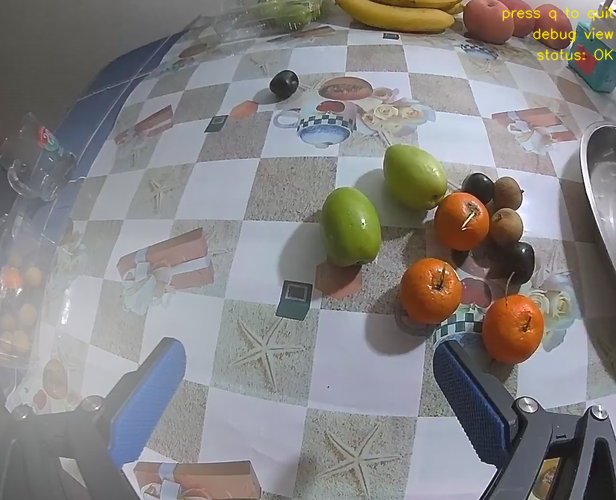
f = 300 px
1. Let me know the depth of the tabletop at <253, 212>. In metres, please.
0.227m.
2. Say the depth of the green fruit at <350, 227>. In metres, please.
0.169m.
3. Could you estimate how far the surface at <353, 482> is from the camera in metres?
0.137m.
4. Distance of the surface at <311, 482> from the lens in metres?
0.141m.
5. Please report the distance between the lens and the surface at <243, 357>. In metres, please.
0.182m.
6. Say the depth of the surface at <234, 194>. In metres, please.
0.237m.
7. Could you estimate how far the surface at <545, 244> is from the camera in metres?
0.173m.
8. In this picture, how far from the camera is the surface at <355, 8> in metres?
0.297m.
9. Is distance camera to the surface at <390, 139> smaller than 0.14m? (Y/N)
N.
